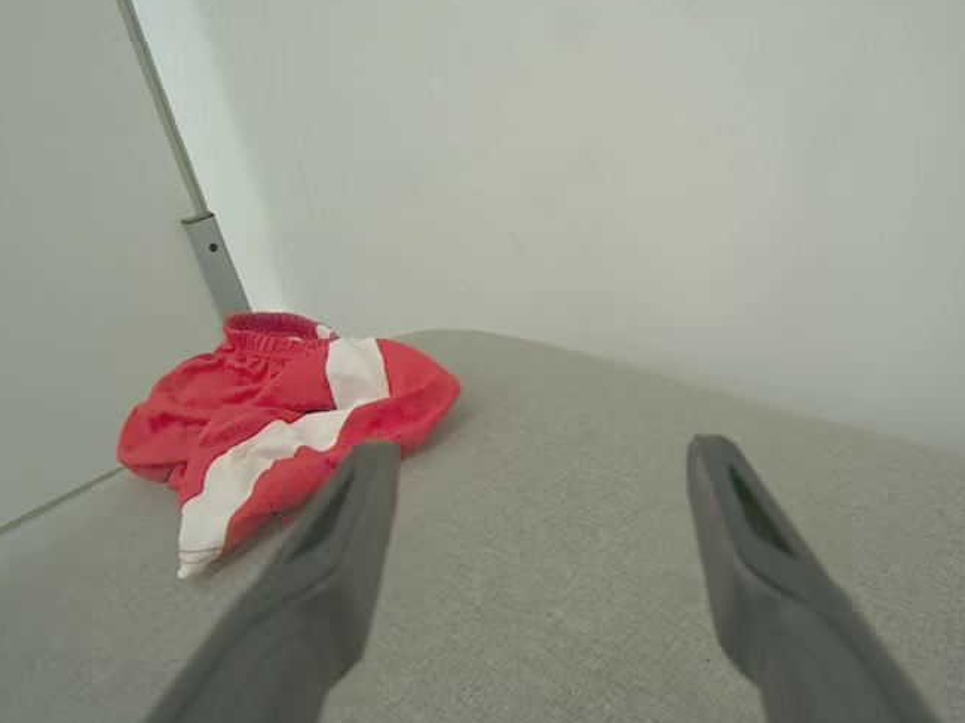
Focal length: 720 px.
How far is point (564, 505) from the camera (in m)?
0.349
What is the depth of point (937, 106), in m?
0.435
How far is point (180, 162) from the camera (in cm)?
98.5
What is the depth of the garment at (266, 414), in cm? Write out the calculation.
Physical span ≈ 17.1 cm
Edge pixels: (151, 480), (395, 341)
Apparent span = √((395 − 151)² + (480 − 341)²) = 281 px
Depth = focal length × physical span / apparent span = 720 × 17.1 / 281 = 43.8 cm
